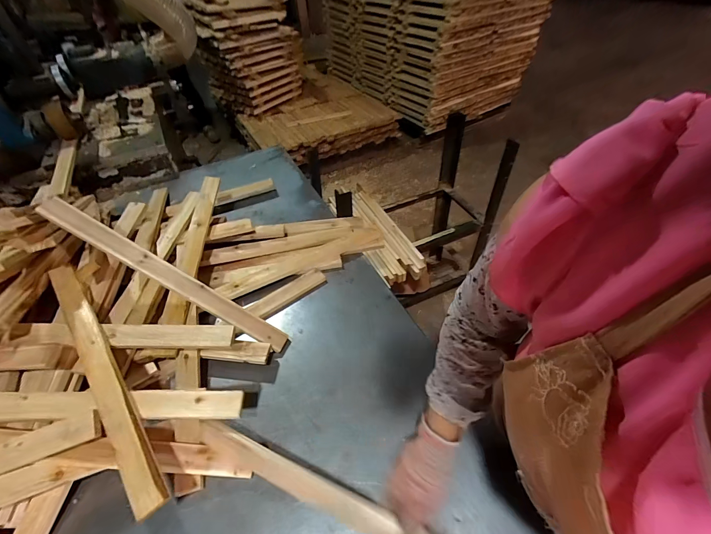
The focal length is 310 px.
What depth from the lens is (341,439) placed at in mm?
546

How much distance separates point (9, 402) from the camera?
18.67 inches

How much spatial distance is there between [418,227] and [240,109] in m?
1.53

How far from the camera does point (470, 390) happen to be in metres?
0.41

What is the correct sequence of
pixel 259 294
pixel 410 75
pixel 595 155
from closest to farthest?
pixel 595 155
pixel 259 294
pixel 410 75

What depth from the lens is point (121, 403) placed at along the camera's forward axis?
478mm

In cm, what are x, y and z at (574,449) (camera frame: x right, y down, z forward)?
(14.8, 12.3, 21.3)

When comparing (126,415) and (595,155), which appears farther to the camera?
(126,415)

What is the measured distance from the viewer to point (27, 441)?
444 millimetres

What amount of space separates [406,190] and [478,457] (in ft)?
6.00

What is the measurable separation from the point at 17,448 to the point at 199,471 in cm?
24.5

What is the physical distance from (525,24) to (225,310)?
2.66 meters

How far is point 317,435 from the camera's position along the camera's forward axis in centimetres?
55.2

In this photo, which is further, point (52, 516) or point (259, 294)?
point (259, 294)

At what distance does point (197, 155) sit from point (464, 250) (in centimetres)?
217.9

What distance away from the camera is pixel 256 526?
0.47 m

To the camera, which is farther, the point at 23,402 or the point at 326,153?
the point at 326,153

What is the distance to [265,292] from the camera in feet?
2.48

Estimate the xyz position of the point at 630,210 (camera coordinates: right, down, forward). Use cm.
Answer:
(14.3, -2.9, 16.4)

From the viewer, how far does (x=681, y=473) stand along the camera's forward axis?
15.4cm

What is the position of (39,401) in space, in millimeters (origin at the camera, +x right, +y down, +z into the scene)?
(-483, 205, 479)

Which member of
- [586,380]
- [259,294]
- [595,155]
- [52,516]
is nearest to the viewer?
[595,155]

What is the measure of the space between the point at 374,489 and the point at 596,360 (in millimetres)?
437
